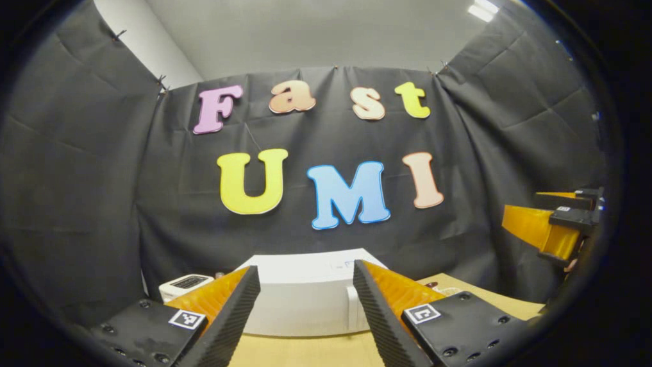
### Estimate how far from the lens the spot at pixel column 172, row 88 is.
1.090 meters

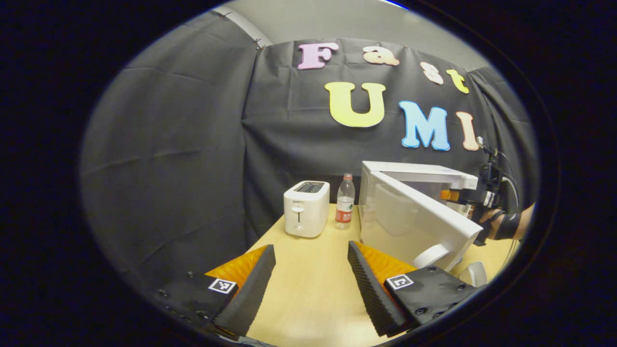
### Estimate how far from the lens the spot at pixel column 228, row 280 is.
0.067 meters

